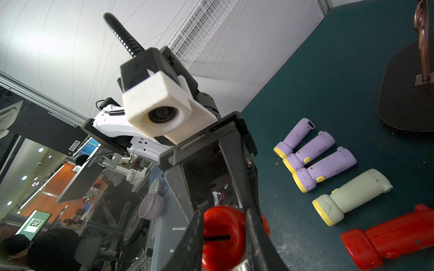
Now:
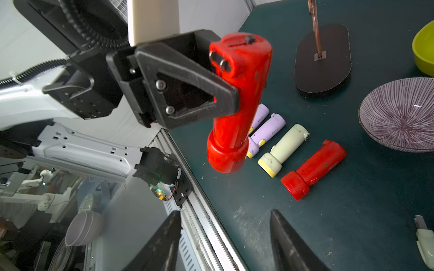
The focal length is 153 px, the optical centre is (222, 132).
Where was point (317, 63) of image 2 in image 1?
[419, 91]
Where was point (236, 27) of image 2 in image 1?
[304, 34]
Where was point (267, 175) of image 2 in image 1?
[322, 221]
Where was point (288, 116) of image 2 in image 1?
[361, 154]
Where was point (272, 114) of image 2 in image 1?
[339, 148]
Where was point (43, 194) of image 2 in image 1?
[130, 169]
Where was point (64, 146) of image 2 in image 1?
[144, 149]
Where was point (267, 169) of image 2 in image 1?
[323, 215]
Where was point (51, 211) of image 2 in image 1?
[133, 183]
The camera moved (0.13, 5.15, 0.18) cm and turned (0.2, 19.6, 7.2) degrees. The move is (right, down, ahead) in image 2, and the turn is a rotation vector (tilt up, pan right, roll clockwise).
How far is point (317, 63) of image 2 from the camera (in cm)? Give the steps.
In image 1: (419, 91)
Lens distortion: small, but non-square pixels can throw off triangulation
Estimated depth ≈ 39.1 cm
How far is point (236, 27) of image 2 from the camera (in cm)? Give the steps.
In image 1: (304, 34)
Lens distortion: small, but non-square pixels can throw off triangulation
Estimated depth ≈ 75.8 cm
